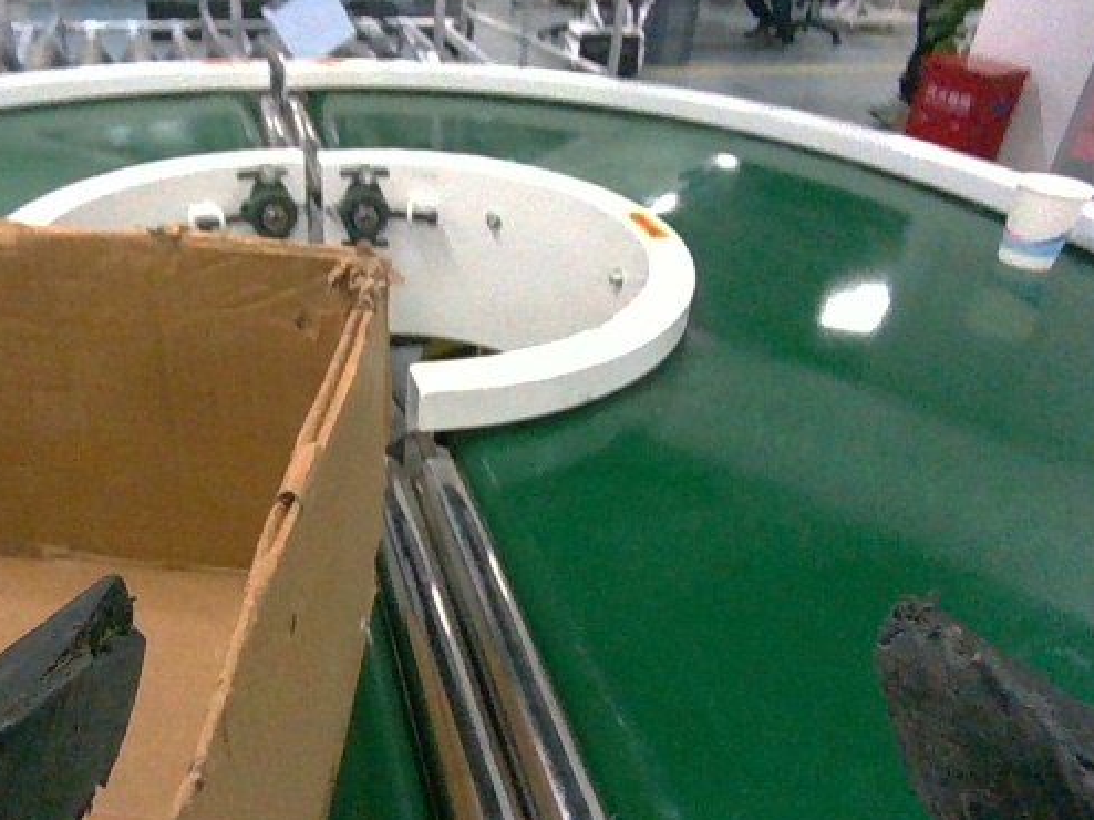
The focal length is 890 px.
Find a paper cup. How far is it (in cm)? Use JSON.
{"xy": [1035, 220], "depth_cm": 91.6}
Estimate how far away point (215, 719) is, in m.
0.17
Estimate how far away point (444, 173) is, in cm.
104.6
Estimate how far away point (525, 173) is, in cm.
102.0
